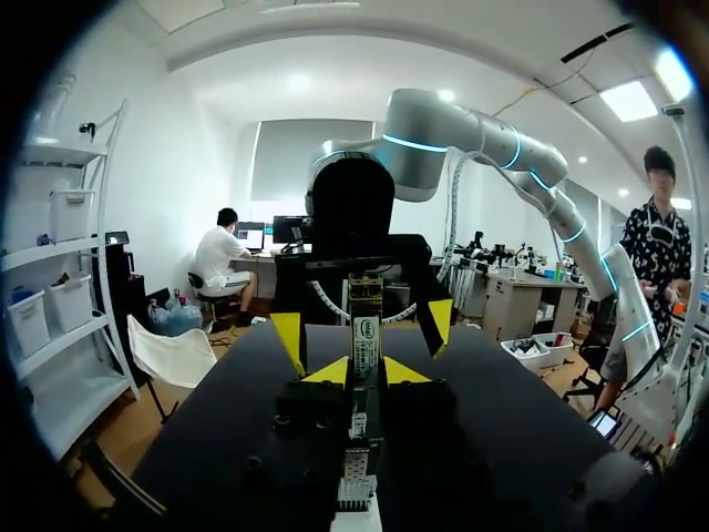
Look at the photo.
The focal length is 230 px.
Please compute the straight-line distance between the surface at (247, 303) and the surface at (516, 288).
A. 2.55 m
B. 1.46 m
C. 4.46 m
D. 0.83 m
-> A
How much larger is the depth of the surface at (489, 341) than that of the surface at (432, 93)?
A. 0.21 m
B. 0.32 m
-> B
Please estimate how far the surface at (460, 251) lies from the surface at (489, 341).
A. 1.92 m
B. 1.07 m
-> A
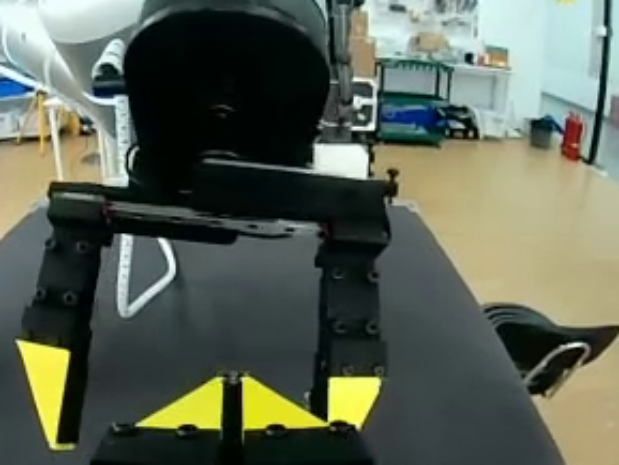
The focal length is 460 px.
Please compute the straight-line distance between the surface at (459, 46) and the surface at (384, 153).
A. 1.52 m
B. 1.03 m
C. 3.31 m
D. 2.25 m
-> A
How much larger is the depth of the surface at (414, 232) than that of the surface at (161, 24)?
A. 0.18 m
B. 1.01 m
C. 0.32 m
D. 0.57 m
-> D
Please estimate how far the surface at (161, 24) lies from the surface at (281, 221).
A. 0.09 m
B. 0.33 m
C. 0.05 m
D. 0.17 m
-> A
